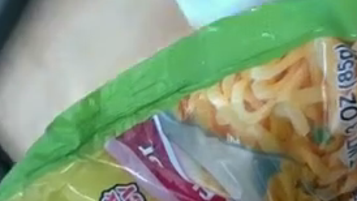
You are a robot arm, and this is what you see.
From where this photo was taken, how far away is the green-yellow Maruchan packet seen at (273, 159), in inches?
The depth is 3.6 in.
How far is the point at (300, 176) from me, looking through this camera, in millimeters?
Maybe 92 mm.
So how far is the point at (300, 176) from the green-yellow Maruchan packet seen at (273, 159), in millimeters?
Somewhere around 8 mm.
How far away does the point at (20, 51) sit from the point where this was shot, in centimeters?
It's about 36.6 cm away.
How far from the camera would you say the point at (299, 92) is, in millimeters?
Roughly 91 mm.
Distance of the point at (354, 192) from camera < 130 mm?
yes
